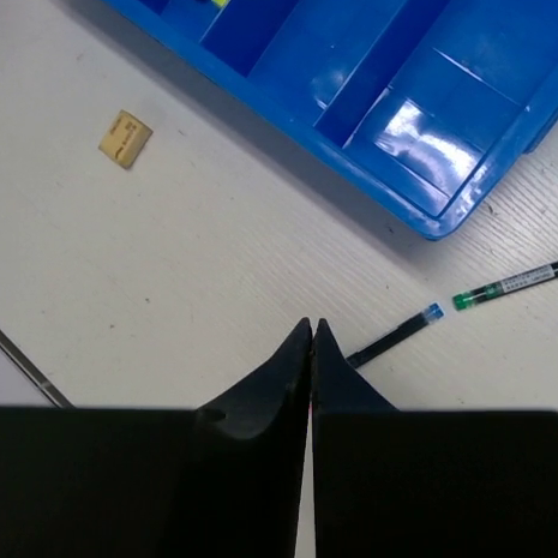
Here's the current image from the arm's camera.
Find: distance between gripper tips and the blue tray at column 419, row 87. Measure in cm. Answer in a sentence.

The distance separating the blue tray at column 419, row 87 from the fingertips is 20.2 cm.

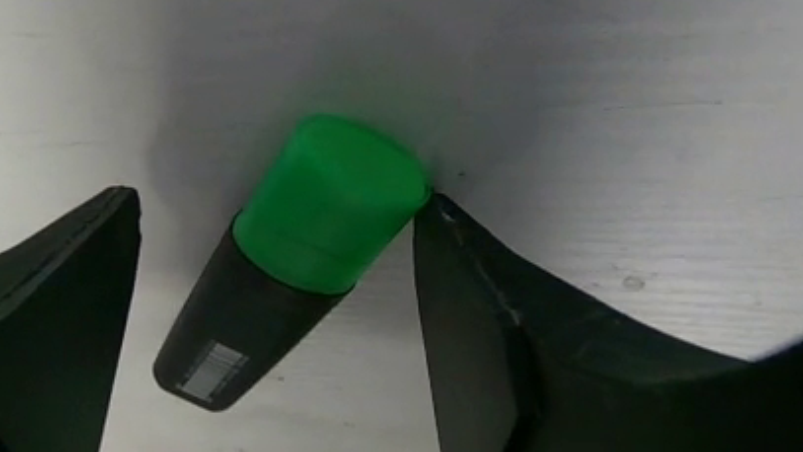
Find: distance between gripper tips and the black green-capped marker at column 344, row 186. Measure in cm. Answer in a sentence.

The distance separating the black green-capped marker at column 344, row 186 from the fingertips is 2.1 cm.

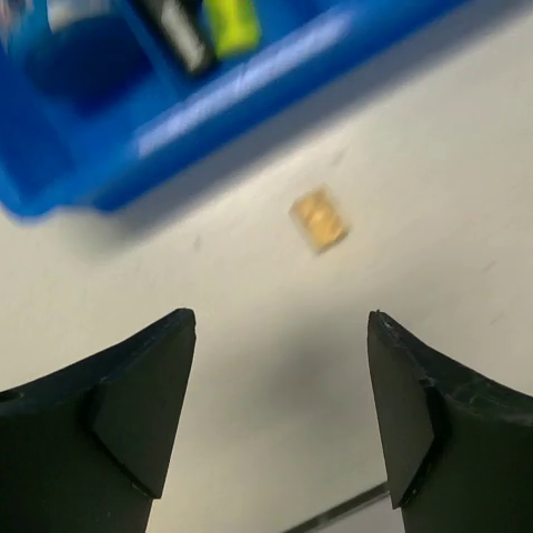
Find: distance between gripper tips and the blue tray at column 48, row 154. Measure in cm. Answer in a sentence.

The distance separating the blue tray at column 48, row 154 from the fingertips is 17.0 cm.

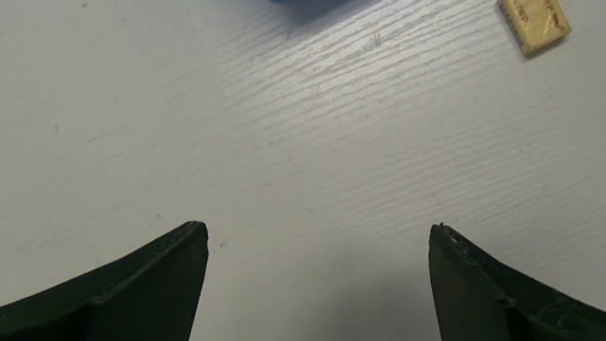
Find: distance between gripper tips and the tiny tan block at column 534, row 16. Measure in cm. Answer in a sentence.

The distance separating the tiny tan block at column 534, row 16 from the fingertips is 16.3 cm.

